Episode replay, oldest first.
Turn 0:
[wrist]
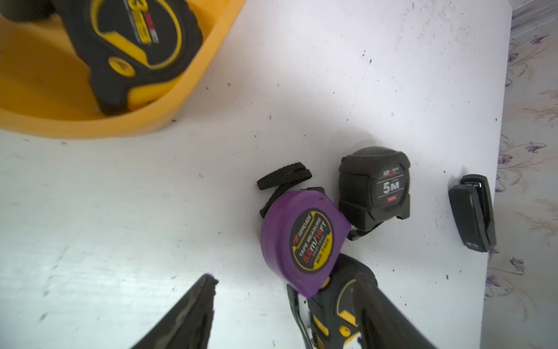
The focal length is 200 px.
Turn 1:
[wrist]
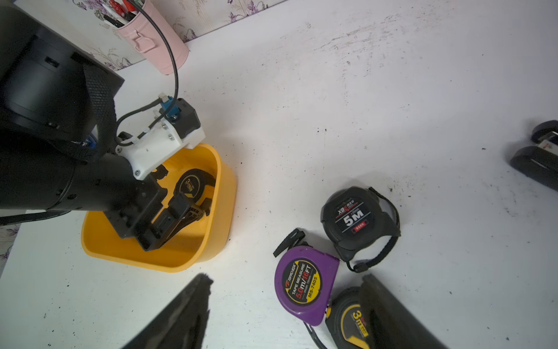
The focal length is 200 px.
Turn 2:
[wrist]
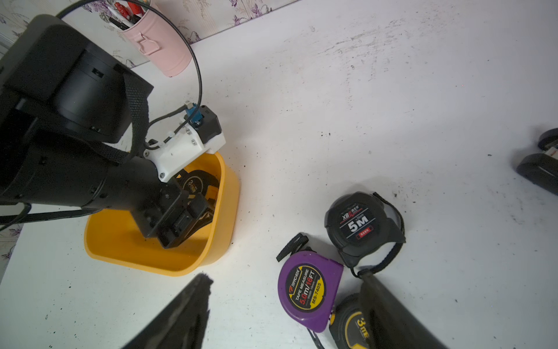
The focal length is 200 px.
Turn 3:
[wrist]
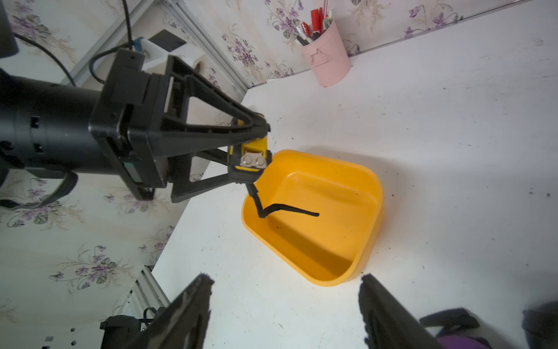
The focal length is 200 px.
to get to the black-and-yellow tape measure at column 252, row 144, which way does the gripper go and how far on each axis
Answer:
26 millimetres to the left, 33 millimetres up and 100 millimetres forward to get there.
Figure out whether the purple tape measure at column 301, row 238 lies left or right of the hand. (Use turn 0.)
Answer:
Looks like right.
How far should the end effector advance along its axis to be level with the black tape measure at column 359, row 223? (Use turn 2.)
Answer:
About 108 millimetres, forward only.
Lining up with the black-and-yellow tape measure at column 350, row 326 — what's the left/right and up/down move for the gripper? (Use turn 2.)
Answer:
About 68 millimetres to the right and 125 millimetres down.
